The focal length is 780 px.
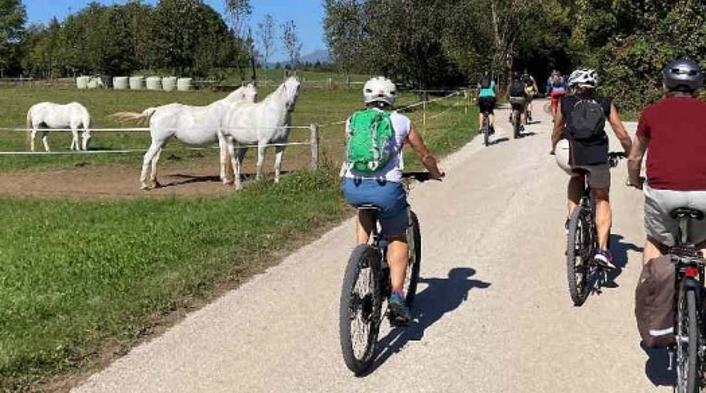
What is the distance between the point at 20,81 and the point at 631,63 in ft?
214

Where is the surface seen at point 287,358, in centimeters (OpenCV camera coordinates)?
(-42, 104, 496)

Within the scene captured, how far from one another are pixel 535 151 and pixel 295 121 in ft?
52.3

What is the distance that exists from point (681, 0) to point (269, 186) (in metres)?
23.8

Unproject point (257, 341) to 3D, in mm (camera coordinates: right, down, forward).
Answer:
(-657, 994, 5313)

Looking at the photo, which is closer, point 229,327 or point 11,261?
point 229,327

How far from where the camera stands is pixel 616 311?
5.95m

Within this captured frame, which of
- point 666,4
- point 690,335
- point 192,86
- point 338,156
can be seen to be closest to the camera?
point 690,335

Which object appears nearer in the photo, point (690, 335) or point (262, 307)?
point (690, 335)

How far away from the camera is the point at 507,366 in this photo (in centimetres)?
482

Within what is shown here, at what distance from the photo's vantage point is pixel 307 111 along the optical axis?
39.3m

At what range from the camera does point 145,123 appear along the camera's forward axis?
2590 centimetres

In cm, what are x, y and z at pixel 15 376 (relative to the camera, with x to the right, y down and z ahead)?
(-203, 108, 461)

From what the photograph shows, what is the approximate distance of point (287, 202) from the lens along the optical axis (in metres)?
11.2

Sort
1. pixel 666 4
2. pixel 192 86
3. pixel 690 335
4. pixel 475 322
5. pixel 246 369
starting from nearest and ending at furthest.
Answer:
pixel 690 335 < pixel 246 369 < pixel 475 322 < pixel 666 4 < pixel 192 86

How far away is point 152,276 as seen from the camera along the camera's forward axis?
23.0ft

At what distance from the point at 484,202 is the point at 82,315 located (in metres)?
6.66

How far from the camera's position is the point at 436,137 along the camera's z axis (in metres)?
21.6

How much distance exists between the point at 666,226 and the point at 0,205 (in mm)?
10944

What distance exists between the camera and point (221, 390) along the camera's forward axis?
4446 mm

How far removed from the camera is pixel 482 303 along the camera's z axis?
620 centimetres

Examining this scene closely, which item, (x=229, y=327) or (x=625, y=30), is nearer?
(x=229, y=327)

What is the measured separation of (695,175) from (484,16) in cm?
4183
